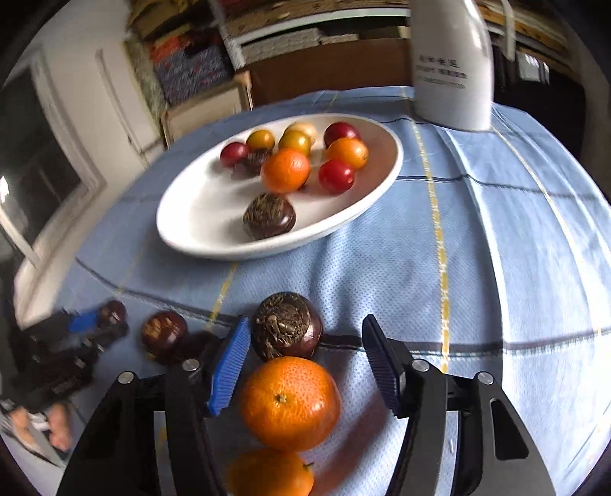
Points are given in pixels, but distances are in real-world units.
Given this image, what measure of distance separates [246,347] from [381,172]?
6.53 inches

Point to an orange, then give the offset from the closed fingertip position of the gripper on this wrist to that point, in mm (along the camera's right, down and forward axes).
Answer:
(289, 403), offset (-8, 21, -48)

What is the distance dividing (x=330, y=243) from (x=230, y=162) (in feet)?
0.588

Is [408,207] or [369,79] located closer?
[408,207]

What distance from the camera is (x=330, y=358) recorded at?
124 millimetres

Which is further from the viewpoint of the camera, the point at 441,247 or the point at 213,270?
the point at 213,270

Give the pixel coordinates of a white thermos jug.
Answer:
(451, 65)

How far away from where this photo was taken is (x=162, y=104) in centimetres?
108.3

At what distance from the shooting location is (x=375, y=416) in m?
0.097

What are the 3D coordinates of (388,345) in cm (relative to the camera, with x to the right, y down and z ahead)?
(3.3, 3.5, 8.8)

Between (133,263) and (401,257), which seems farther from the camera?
(133,263)

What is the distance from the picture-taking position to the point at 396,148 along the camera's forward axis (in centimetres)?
17.9

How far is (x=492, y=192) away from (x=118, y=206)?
2.075 ft

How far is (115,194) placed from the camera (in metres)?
0.962

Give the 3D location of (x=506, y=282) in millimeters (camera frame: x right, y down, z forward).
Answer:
(137, 16, 117)

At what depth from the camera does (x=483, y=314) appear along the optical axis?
0.112m

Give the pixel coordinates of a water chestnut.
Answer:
[286, 326]

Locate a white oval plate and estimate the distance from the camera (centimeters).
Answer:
(183,233), 19.6 centimeters

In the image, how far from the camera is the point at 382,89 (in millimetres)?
429

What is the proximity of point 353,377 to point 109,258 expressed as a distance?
1.195 feet

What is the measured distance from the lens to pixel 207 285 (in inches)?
7.11
